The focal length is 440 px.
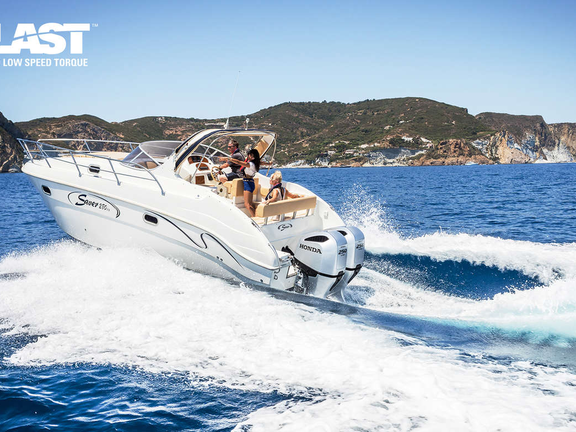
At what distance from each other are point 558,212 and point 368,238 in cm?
1134

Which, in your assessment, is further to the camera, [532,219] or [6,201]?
[6,201]

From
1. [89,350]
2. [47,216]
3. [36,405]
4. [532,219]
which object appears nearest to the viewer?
[36,405]

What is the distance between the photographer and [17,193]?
34.3 meters

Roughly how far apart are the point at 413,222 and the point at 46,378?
1412cm

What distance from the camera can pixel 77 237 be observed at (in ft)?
31.6

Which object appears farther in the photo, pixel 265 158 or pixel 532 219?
pixel 532 219

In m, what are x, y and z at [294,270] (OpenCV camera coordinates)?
(0.13, 0.95, 7.80)

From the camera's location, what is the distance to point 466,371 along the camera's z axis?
15.4 feet

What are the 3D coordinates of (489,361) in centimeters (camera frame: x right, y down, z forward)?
(231, 167, 496)

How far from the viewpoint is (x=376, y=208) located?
21.5 m

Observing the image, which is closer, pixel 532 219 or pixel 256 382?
pixel 256 382

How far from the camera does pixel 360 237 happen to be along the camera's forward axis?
7.94 m

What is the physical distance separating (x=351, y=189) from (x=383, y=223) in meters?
21.5

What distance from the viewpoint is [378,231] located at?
13.1 m

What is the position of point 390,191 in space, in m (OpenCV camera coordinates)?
(7.69, -1.84, 32.73)

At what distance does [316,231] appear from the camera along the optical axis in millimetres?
8630

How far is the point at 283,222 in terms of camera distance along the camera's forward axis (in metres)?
8.29

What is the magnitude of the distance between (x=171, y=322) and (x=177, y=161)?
3.67 metres

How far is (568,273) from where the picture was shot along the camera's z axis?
27.3 feet

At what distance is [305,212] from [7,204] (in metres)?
22.9

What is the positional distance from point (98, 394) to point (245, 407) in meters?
1.48

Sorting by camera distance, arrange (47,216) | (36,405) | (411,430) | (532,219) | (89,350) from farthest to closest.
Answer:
1. (47,216)
2. (532,219)
3. (89,350)
4. (36,405)
5. (411,430)
